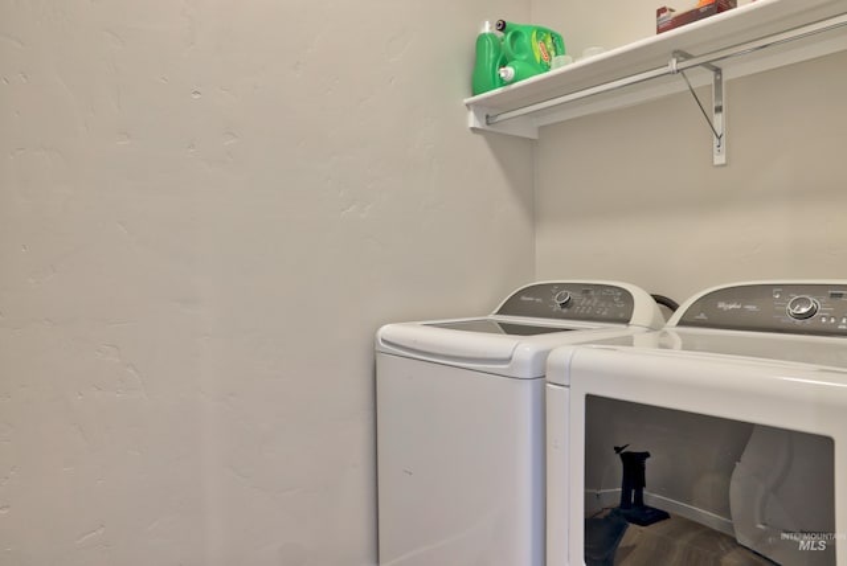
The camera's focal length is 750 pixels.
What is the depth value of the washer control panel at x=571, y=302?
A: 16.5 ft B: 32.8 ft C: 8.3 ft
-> C
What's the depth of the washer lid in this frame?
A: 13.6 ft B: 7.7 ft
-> B
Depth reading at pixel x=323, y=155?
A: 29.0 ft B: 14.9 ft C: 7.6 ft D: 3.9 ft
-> C
